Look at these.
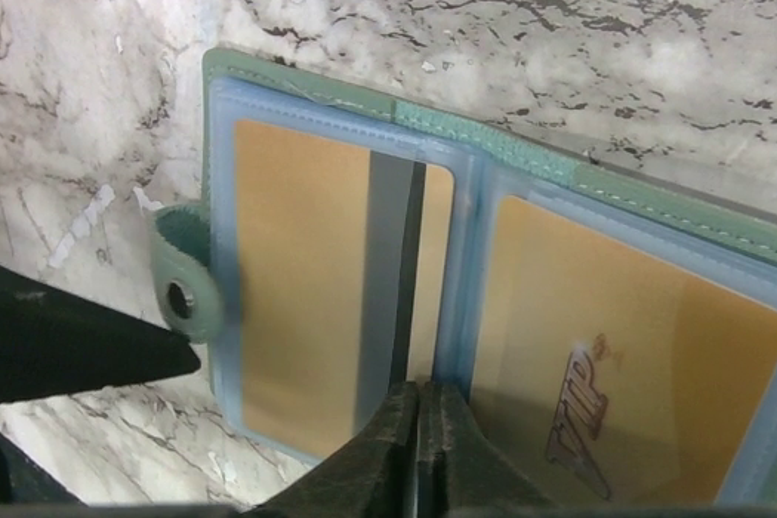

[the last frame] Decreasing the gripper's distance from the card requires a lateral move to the right.
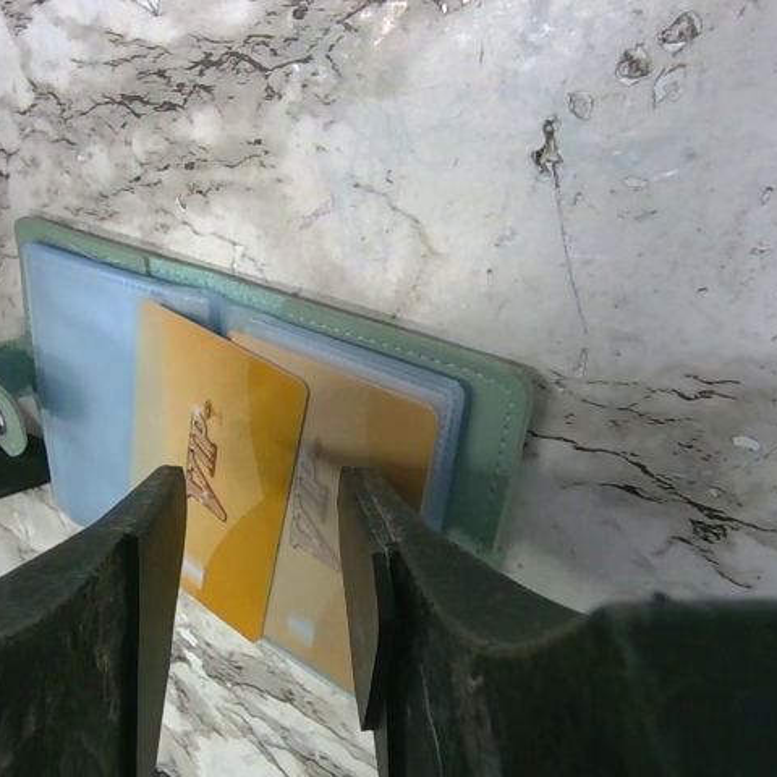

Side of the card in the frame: left.
